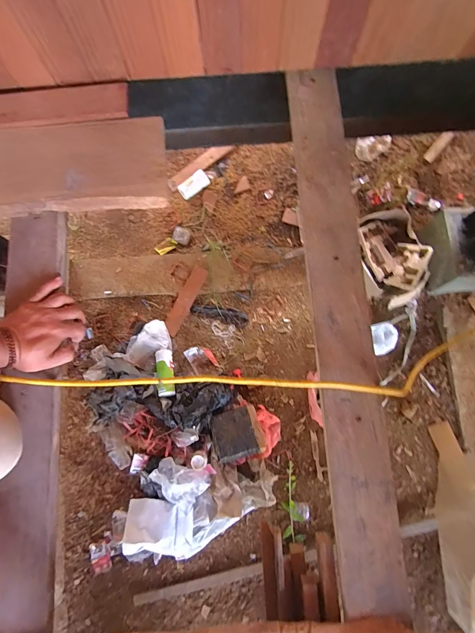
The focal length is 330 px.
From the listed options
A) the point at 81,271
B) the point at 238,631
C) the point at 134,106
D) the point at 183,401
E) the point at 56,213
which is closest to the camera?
the point at 238,631

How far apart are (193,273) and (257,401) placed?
60.3 cm

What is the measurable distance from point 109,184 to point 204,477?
1047 millimetres

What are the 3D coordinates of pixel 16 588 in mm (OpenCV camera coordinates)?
(-306, 377, 459)

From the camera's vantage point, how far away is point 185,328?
55.22 inches

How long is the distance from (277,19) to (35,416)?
711mm

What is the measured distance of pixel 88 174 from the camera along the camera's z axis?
570 millimetres

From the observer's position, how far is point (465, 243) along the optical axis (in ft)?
3.853

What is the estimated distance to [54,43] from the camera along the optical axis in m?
0.546

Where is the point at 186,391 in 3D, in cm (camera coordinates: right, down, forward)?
(-20.0, 29.3, 129.0)

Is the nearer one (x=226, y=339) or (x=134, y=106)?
(x=134, y=106)

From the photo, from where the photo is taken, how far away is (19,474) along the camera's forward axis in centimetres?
48.6

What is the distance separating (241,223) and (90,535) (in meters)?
1.380

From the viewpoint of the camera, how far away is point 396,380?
4.382 ft

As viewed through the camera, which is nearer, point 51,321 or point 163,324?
point 51,321

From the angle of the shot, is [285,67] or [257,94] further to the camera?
[257,94]

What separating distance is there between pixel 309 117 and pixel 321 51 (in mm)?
102

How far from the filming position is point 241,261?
142.3 cm

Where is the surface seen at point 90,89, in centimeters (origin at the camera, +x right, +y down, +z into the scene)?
(-26.2, -40.6, 59.2)

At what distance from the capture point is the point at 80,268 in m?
1.452

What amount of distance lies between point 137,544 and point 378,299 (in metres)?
1.284

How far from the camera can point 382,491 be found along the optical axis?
1.576ft

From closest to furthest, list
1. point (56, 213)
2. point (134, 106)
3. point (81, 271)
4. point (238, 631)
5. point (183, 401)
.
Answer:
point (238, 631) → point (56, 213) → point (134, 106) → point (183, 401) → point (81, 271)
